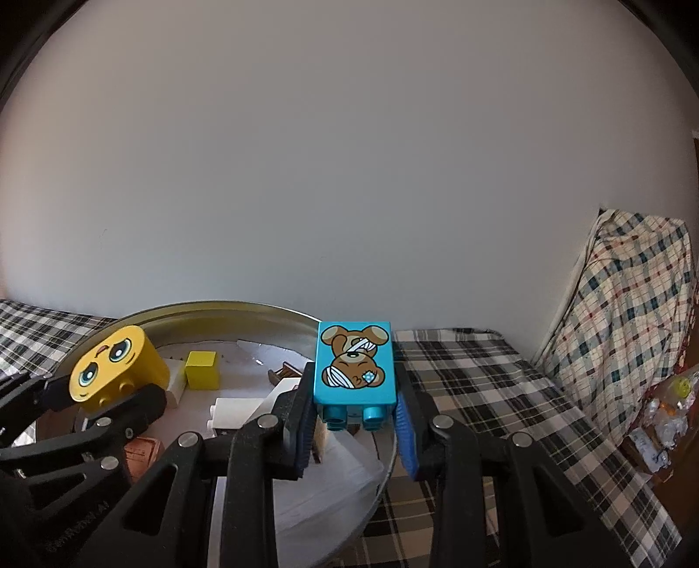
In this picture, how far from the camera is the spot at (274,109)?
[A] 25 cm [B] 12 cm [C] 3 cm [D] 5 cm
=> [A] 25 cm
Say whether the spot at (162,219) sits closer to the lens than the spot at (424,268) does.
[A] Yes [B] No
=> [A] Yes
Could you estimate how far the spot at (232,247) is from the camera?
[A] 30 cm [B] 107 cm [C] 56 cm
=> [A] 30 cm
